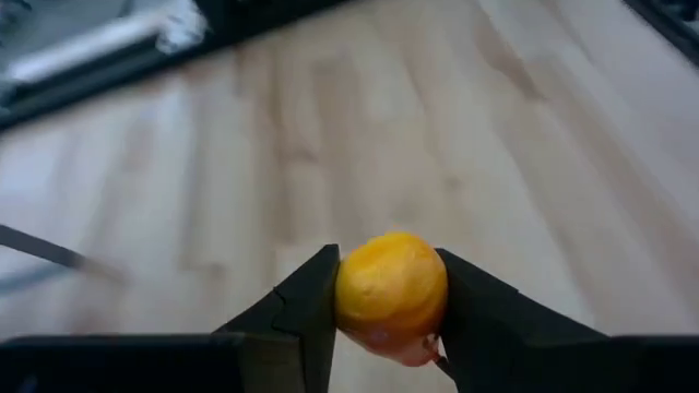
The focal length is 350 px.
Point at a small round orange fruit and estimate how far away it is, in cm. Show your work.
Pixel: (392, 288)
Opposite edges: (383, 356), (398, 232)
Size in the image = sqrt((398 - 383)**2 + (356 - 232)**2) = 125 px
Real size ~ 3.0 cm
Distance from the camera = focal length * real size / size in the image = 350 * 3.0 / 125 = 8.4 cm
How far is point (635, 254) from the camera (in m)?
0.20
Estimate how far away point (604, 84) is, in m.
0.26
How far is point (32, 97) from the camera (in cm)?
46.9
